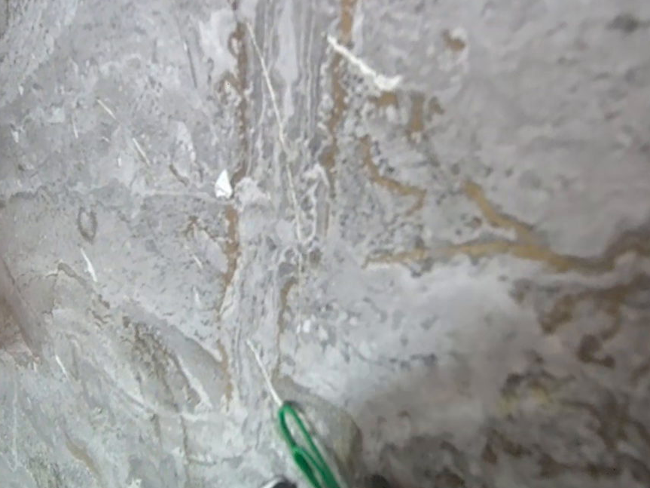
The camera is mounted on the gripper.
Operator: depth from camera for the point at (332, 207)
[centimetres] Roughly is fine. Reply in plain English.
Robot: Estimated at 10 centimeters.
Operator: How far is the green paperclip at (318, 468) located from the point at (343, 191) (centimetres)? Roughly is fine. Reply in plain English.
Robot: Roughly 6 centimeters in a straight line.
Operator: Farther one, the point at (343, 191) or the point at (601, 311)? Reply in plain English.
Robot: The point at (343, 191) is the farther one.
